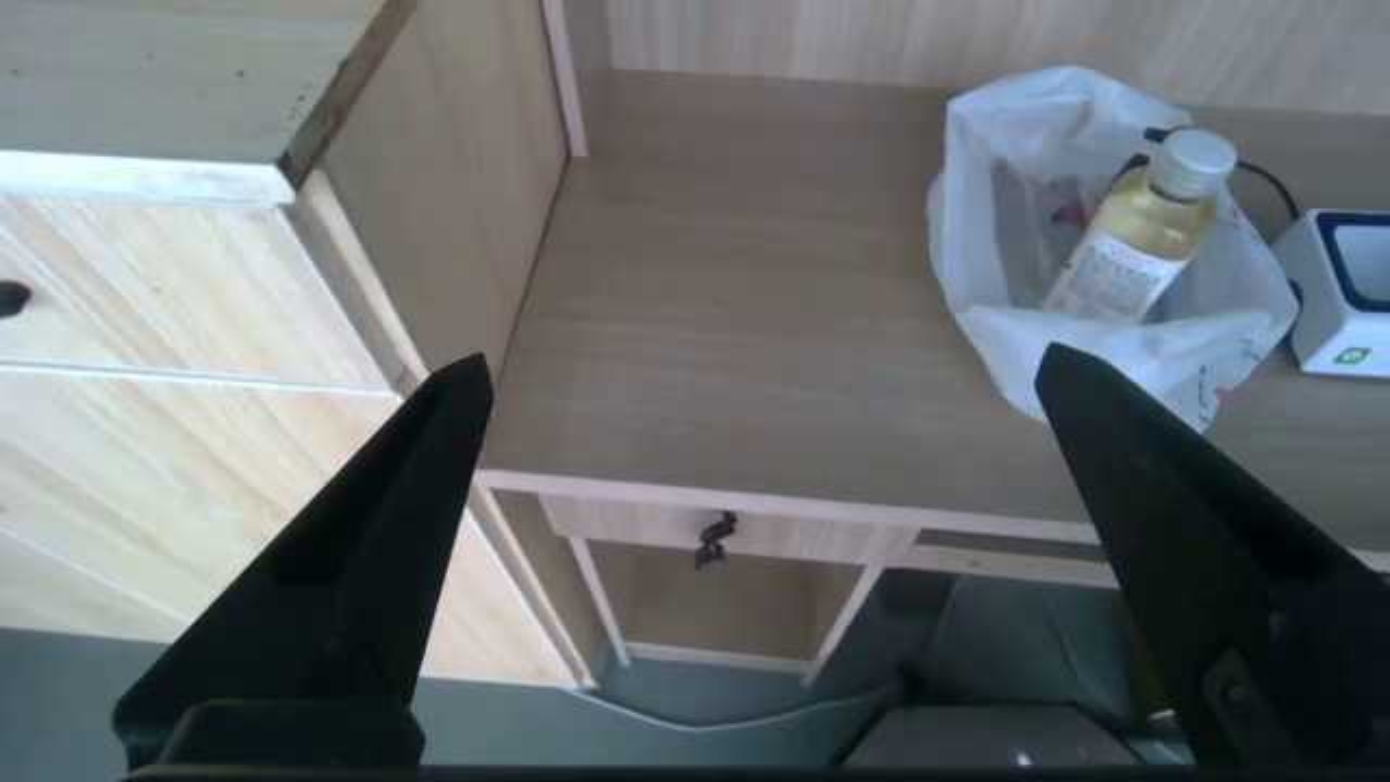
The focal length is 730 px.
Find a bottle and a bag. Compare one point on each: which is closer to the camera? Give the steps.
Bottle: at (1156, 216), depth ~ 43.0 cm
Bag: at (1045, 129), depth ~ 58.6 cm
Compare the depths: 43.0 < 58.6
Answer: bottle
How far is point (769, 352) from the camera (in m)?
0.55
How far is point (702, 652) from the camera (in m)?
1.03
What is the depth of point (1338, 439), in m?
0.51
